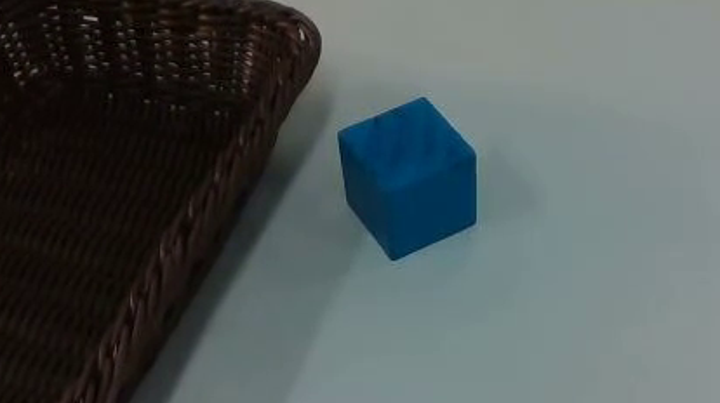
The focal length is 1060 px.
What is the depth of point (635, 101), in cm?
58.0
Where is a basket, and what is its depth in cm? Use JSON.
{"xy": [60, 157], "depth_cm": 55.2}
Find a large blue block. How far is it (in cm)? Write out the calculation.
Pixel: (407, 162)
Edge pixels: (383, 114), (439, 239)
Apparent span = √((439 - 383)² + (239 - 114)²) = 137 px
True span ≈ 6.6 cm
Depth = focal length · true span / apparent span = 1060 · 6.6 / 137 = 51.1 cm
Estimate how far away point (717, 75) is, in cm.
59.1
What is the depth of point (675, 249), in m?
0.508
